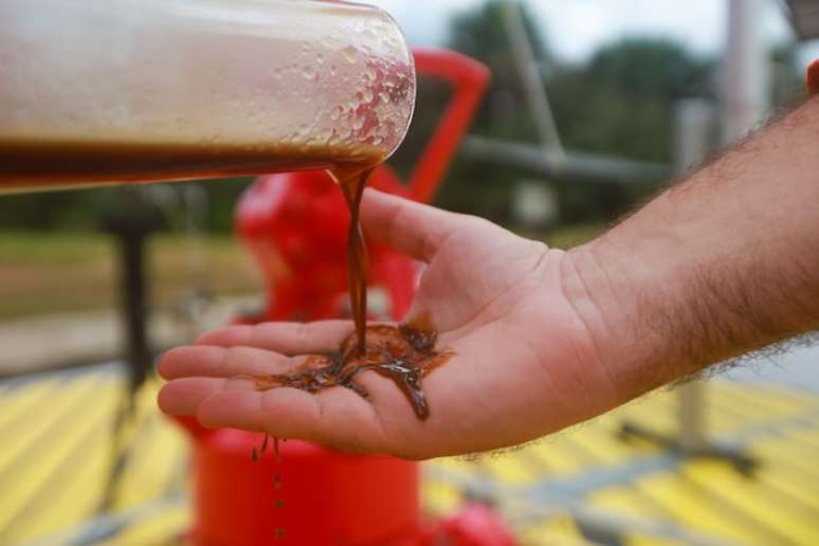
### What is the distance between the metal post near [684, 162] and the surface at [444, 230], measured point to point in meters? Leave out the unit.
1.49

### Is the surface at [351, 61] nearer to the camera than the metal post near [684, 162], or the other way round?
surface at [351, 61]

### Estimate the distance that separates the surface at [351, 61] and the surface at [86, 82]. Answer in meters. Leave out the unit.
0.30

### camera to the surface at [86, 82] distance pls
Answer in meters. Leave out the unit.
1.17

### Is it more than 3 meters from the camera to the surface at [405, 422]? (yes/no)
No.

